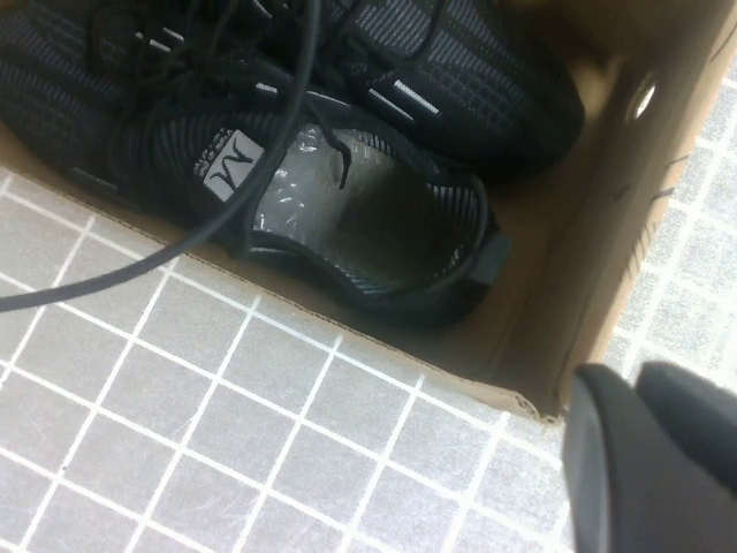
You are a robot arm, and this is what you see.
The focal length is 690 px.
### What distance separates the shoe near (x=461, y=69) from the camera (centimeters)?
32.4 cm

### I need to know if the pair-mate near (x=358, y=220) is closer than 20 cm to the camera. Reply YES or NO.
NO

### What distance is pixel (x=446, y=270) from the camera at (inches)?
10.7 in

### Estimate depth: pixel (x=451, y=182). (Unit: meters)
0.288 m

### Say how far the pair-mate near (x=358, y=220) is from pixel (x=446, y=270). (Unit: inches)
1.8 in

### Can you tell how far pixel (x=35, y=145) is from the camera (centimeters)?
31.8 cm

